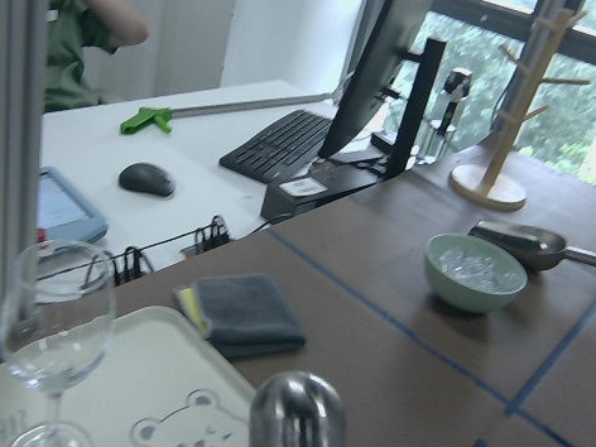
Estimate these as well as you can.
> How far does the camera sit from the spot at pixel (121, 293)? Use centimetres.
68.2 centimetres
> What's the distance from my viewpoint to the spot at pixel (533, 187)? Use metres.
1.265 metres
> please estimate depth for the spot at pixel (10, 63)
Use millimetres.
439 millimetres
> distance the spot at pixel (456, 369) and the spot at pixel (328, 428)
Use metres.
0.590 metres
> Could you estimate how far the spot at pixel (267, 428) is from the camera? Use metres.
0.154 metres
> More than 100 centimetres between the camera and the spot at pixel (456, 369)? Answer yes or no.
no
